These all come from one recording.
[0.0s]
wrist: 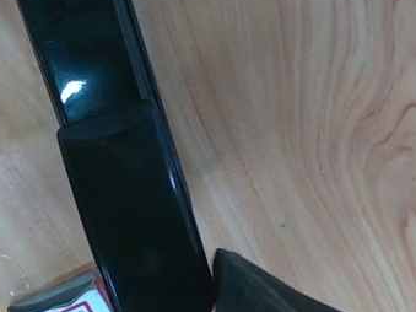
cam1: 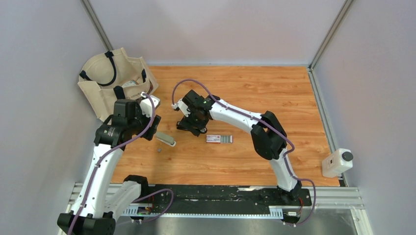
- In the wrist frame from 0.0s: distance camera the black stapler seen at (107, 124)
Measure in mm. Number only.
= 123
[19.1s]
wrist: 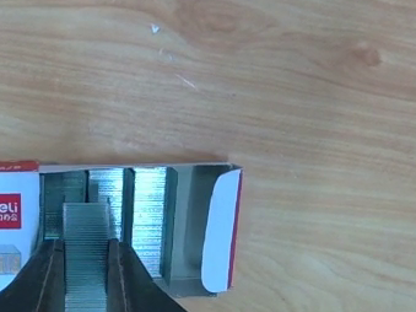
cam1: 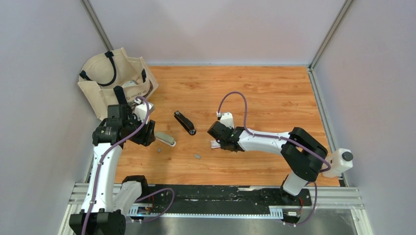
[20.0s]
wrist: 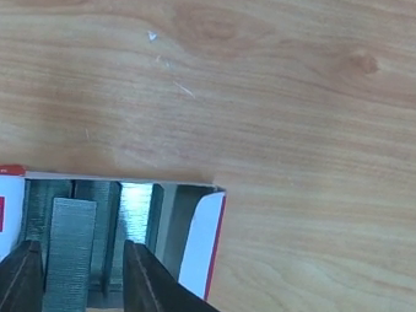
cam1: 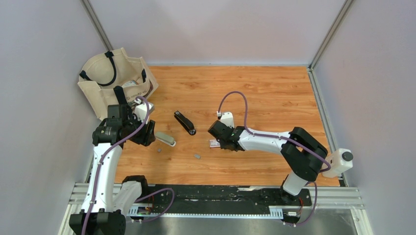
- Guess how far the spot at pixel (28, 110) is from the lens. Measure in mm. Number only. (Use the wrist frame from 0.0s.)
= 175
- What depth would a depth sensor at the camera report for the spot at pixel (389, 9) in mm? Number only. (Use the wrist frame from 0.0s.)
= 193
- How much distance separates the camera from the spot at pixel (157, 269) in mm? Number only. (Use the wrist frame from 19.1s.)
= 159
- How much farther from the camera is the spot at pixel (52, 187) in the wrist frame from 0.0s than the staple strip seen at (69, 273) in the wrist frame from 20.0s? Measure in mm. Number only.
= 40
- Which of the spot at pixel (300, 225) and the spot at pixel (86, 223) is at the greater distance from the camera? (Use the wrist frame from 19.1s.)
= spot at pixel (300, 225)
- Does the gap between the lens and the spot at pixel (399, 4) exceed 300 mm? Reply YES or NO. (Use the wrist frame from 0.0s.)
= NO.
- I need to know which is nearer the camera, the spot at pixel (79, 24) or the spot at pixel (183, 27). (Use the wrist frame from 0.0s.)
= spot at pixel (79, 24)
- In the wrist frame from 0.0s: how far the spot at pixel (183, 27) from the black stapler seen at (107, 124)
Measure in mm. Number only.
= 66
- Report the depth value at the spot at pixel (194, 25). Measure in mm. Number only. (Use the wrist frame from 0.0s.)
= 178
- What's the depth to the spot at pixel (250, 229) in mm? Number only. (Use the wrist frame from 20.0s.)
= 171
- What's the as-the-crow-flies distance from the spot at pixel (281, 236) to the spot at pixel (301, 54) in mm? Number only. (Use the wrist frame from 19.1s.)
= 56
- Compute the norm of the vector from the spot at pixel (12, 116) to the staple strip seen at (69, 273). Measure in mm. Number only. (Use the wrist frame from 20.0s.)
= 48
